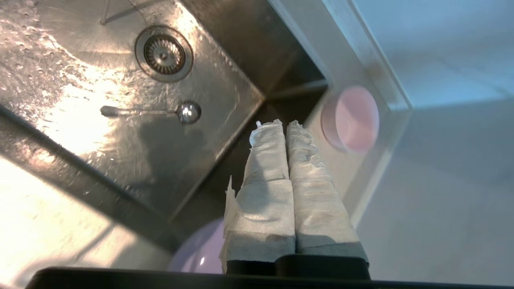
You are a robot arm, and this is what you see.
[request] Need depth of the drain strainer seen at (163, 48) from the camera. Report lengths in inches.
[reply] 21.6 in
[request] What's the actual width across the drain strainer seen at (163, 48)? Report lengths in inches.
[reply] 4.5 in
